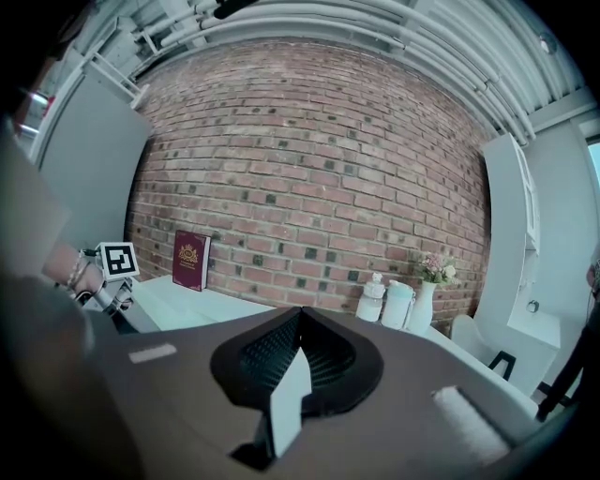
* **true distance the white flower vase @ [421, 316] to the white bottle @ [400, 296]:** 5.1 inches
